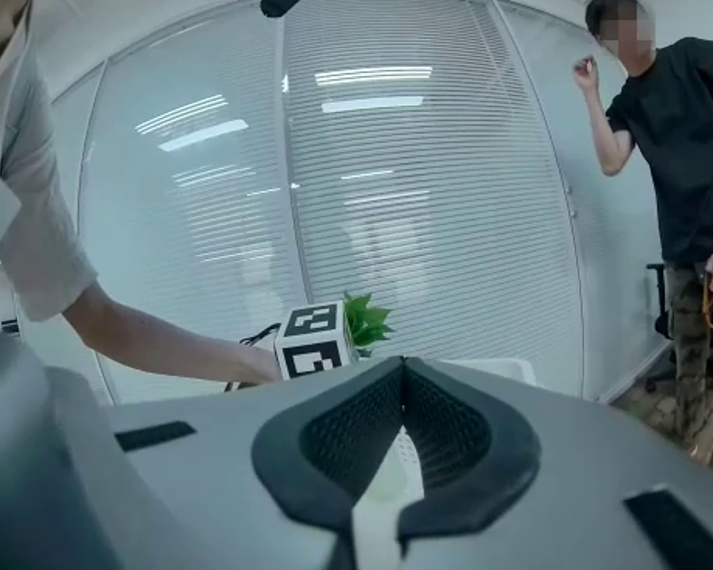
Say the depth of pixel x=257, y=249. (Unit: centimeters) 76.7 centimetres
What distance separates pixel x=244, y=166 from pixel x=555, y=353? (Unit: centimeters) 140.7 centimetres
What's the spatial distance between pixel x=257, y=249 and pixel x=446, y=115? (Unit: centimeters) 82.0 centimetres
